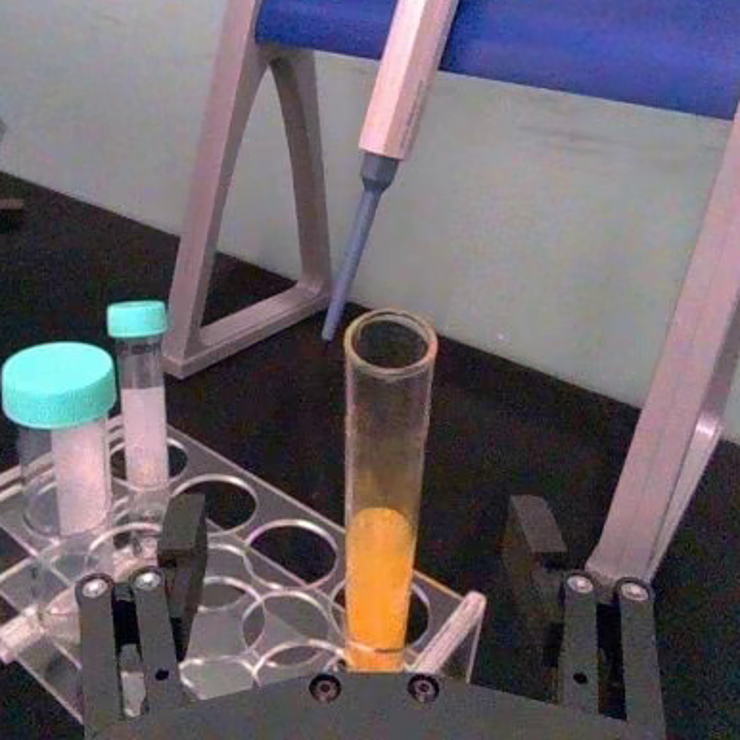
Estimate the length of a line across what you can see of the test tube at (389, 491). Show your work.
True size ≈ 1.7 cm
Edges: (345, 487), (419, 495)
Size in pixels = √((419 − 345)² + (495 − 487)²) = 74 px
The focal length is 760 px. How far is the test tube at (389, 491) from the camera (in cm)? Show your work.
Depth = focal length × true size ÷ size in pixels = 760 × 1.7 ÷ 74 = 17.5 cm
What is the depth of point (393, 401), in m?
0.146
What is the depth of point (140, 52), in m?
0.665
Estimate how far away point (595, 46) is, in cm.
32.4
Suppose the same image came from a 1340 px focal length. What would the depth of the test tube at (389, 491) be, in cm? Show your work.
Depth = focal length × true size ÷ size in pixels = 1340 × 1.7 ÷ 74 = 30.8 cm
